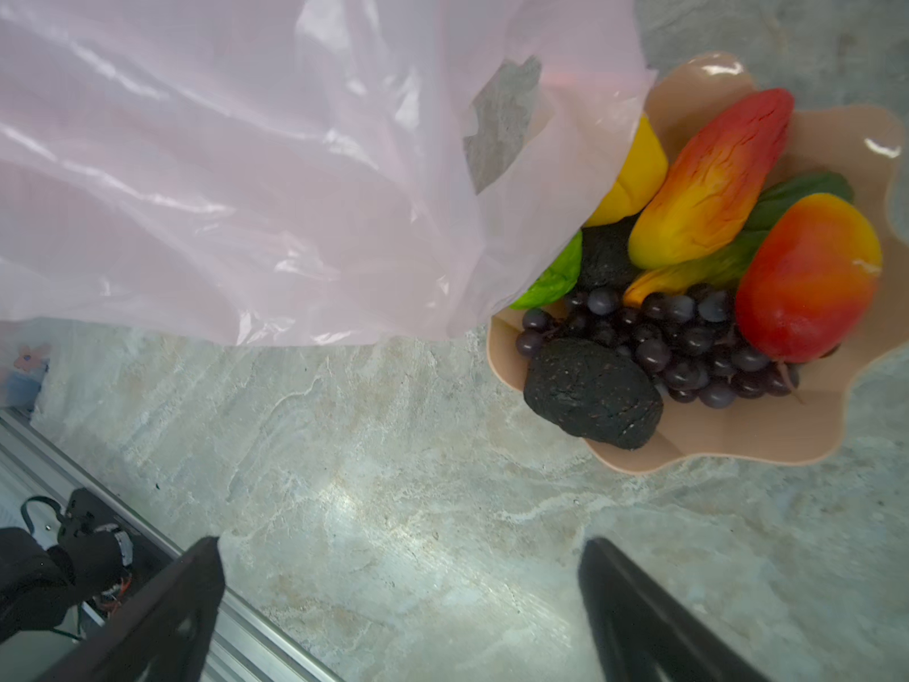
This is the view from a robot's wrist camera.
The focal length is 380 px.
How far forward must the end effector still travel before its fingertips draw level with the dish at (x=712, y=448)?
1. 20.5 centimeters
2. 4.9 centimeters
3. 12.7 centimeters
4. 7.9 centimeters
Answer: 3
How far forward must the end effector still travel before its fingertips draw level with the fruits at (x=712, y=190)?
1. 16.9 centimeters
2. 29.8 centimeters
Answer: 1
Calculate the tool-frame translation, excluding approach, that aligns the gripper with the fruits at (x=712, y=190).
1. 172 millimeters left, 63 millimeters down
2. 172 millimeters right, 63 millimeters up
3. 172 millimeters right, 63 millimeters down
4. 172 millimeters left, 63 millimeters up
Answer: 2
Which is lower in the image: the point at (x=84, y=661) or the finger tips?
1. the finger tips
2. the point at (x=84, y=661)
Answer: 2
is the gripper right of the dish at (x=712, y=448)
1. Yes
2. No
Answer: 2
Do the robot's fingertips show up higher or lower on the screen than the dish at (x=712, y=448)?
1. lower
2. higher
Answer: 1
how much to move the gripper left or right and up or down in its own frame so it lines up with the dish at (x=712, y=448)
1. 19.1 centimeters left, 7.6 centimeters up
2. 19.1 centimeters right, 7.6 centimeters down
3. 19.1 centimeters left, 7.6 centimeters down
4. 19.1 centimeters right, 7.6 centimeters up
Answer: 2
